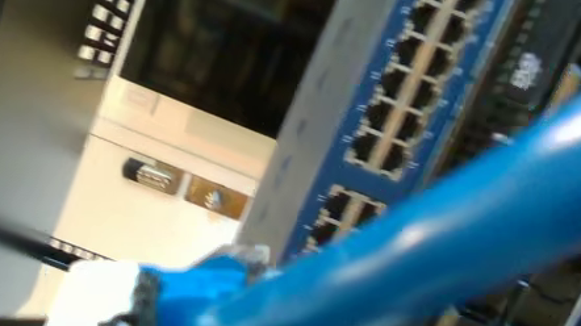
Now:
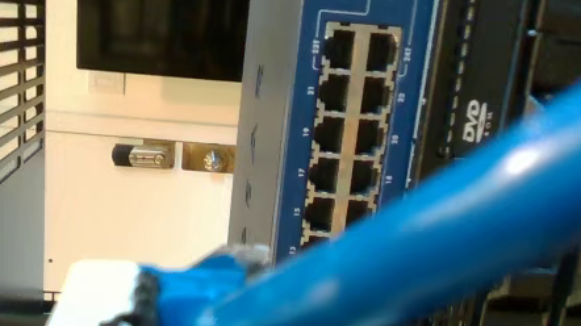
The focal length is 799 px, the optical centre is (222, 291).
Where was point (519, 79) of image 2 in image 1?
[568, 52]
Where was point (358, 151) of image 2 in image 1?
[428, 68]
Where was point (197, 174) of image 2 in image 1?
[196, 207]
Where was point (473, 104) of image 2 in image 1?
[529, 57]
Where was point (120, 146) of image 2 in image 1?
[132, 160]
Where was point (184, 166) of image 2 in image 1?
[186, 196]
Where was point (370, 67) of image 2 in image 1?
[459, 2]
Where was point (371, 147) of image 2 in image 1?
[439, 68]
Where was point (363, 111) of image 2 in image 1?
[443, 35]
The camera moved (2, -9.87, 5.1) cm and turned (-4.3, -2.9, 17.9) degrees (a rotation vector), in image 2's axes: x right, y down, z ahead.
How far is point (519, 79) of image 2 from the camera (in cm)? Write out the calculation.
Match in image 1: (568, 52)
Lens distortion: small
Corrected for the turn = (568, 52) rotated by (4.3, 2.9, -17.9) degrees = (523, -128)
Shift in y = -128 - 79 = -207 px
Pixels from centre = -128 - 291 = -419 px
Depth = (focal length * move down - pixels from centre * move ahead) / shift = (799 * (-9.87) - (-419) * 5.1) / (-207) = (-7886.13 - (-2136.9)) / (-207) = -5749.23 / (-207) = 27.8 cm
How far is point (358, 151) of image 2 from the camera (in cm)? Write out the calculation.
Match in image 1: (428, 68)
Lens distortion: small
Corrected for the turn = (428, 68) rotated by (4.3, 2.9, -17.9) degrees = (386, -62)
Shift in y = -62 - 151 = -213 px
Pixels from centre = -62 - 291 = -353 px
Depth = (focal length * move down - pixels from centre * move ahead) / shift = (799 * (-9.87) - (-353) * 5.1) / (-213) = (-7886.13 - (-1800.3)) / (-213) = -6085.83 / (-213) = 28.6 cm
